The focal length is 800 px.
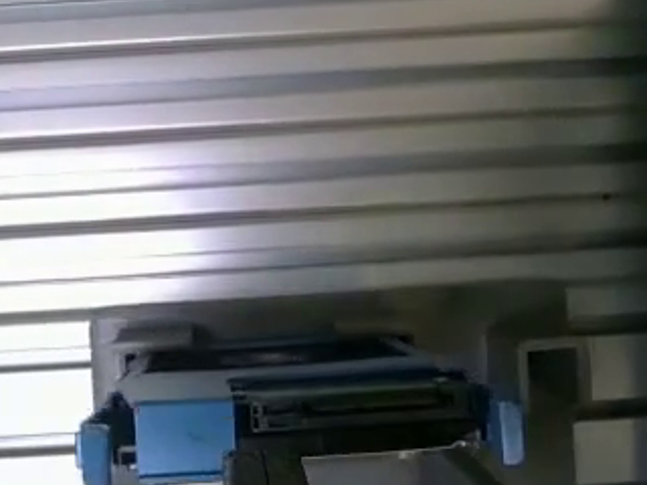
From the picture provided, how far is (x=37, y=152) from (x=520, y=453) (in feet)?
0.805

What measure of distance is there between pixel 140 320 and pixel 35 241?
6.0 centimetres

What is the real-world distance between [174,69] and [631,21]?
0.689 ft

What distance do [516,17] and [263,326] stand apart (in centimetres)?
18.2

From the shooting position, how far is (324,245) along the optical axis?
0.368 m

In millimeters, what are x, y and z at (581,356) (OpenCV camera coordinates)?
(103, 46, 343)

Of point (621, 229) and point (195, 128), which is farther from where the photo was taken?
point (621, 229)

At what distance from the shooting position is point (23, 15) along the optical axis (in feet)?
1.145

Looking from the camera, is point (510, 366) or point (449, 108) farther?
point (449, 108)

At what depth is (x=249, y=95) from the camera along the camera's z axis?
0.362 meters

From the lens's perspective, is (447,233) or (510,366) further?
(447,233)

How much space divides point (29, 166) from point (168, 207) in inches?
2.63

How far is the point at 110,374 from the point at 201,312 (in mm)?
50

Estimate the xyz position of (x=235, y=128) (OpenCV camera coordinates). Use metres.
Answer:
(-0.041, -0.052, 0.361)

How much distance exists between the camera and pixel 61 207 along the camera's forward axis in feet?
1.154

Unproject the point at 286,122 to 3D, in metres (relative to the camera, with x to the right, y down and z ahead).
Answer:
(-0.018, -0.055, 0.364)

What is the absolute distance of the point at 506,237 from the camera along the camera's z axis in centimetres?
38.1

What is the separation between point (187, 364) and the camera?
0.280 metres

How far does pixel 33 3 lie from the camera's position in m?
0.349

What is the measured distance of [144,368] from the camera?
27.3 cm

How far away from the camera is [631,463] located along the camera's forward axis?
1.291 ft
